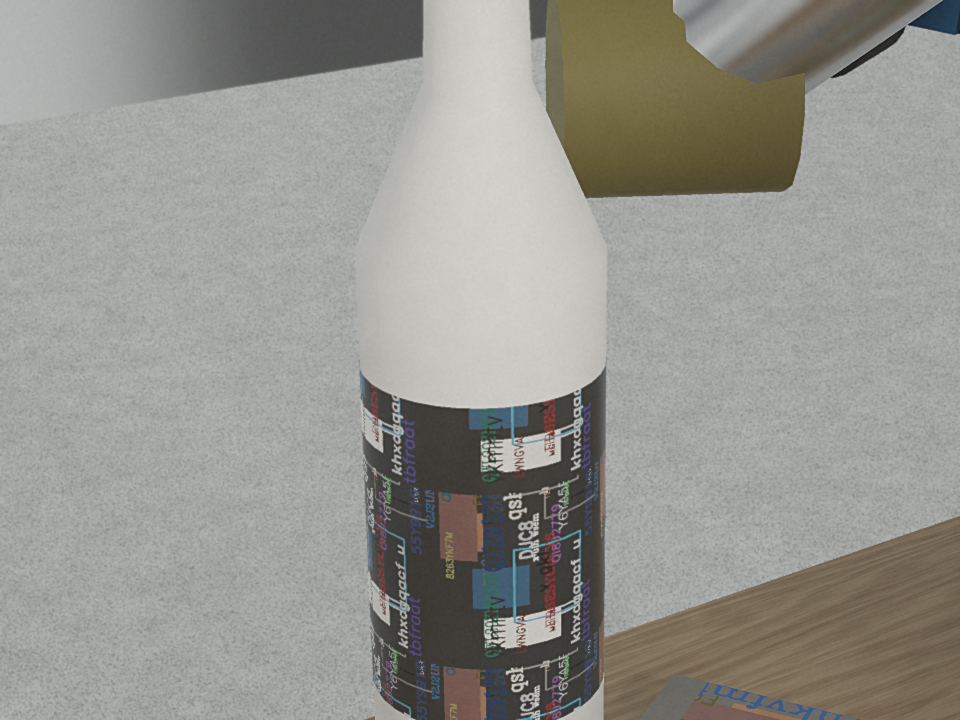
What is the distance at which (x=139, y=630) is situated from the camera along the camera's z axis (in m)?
2.51

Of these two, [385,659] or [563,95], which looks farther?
[563,95]

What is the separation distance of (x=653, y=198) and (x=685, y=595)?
170.0cm

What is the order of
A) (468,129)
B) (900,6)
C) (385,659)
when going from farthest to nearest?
(900,6), (385,659), (468,129)

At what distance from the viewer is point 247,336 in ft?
11.31

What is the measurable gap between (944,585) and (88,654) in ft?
6.00

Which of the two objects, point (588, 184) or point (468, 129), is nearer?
point (468, 129)

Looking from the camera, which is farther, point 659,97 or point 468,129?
point 659,97

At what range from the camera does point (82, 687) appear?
238.5cm

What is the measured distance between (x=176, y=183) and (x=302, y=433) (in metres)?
1.39

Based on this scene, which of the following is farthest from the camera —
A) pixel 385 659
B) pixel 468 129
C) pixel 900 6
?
pixel 900 6

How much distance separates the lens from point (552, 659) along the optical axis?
611mm

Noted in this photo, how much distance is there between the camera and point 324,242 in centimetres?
391.2

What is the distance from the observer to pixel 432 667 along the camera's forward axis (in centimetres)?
61.0

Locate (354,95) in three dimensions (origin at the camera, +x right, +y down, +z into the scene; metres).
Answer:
(-0.316, -0.666, 4.969)

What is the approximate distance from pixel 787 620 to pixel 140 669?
1773 mm

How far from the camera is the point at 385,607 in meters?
0.62

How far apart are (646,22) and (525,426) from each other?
8.26 inches

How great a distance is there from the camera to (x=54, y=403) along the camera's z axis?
3189 millimetres

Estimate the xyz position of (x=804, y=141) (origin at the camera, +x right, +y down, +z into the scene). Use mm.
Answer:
(742, -500, 4516)

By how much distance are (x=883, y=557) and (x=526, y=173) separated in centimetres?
31.1

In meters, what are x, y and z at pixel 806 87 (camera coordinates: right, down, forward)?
(0.121, -0.101, 0.732)

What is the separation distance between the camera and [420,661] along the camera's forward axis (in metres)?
0.61
